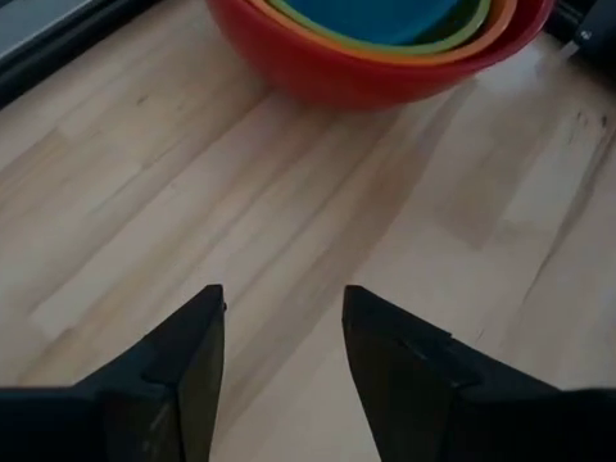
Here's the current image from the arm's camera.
The orange bowl at (407, 59), left of the hand or right of it? Confirmed: right.
What is the depth gap between the gripper fingertips and the orange bowl at (407, 59), along the approach direction only, in centimetres? 16.0cm forward.
